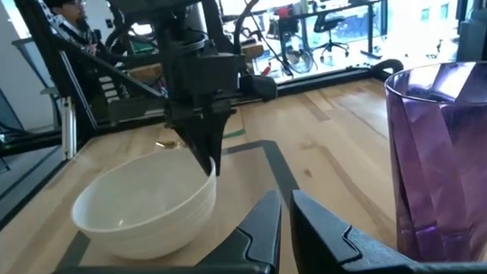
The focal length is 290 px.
<question>Checking alignment with the white bowl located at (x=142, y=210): does the arm go left or right? Tell me briefly.</question>
<answer>It's left for the white bowl.</answer>
<question>Wrist camera view: which way, up or down, to aim the gripper at the white bowl? Tell me briefly.</question>
<answer>Needs to go down.</answer>
<question>From the tips of the fingers, how far forward along the approach axis is the white bowl? Tell me briefly.</question>
<answer>The white bowl is 21 cm ahead.</answer>
